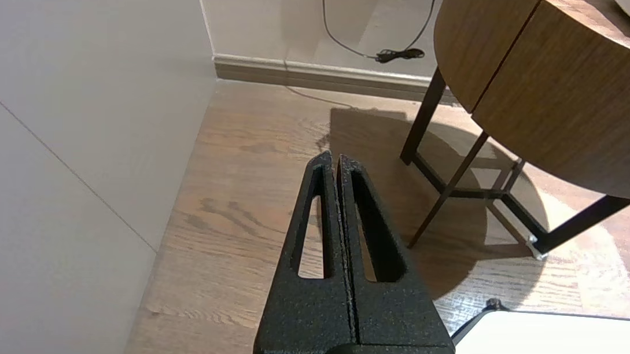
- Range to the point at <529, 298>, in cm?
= 86.9
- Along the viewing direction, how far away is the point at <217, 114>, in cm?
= 113.7
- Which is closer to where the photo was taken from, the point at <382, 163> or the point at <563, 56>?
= point at <563, 56>
